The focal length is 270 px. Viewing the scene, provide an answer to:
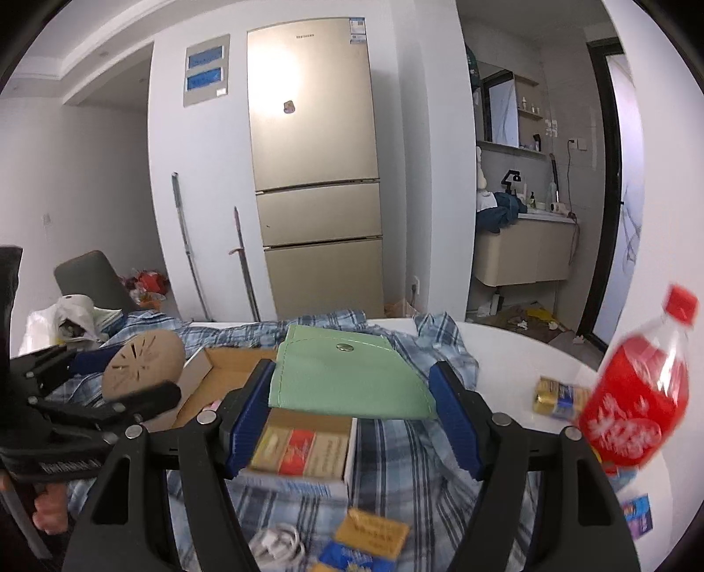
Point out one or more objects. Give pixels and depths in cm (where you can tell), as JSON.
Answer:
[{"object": "metal snap", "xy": [345, 347], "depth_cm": 15.5}, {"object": "red soda bottle", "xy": [638, 396]}, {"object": "white table", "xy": [506, 352], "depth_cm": 37.7}, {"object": "box", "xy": [229, 365], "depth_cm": 37.0}, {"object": "plastic bag", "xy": [66, 317]}, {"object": "fridge", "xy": [317, 176], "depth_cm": 103.1}]

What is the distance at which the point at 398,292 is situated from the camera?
1844 millimetres

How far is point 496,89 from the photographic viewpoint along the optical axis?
132.7cm

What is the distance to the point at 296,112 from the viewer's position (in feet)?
2.980

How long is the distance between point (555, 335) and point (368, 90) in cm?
191.0

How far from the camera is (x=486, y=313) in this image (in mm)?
1855

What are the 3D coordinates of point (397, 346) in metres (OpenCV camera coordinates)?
(0.062, 0.071, 0.352)

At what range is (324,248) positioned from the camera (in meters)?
1.160

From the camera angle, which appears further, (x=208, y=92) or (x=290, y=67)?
(x=208, y=92)

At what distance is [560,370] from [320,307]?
3.508 ft

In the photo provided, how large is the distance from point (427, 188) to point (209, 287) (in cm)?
153.3

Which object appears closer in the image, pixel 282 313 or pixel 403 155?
pixel 282 313

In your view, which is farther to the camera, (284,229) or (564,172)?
(564,172)

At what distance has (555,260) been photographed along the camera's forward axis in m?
1.305

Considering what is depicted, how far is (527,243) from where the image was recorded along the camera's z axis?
1.242m

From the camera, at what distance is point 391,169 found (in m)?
1.526

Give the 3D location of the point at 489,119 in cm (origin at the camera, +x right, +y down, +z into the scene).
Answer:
(96.6, -121.8, 141.3)

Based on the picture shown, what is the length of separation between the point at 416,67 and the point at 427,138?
16.83 inches
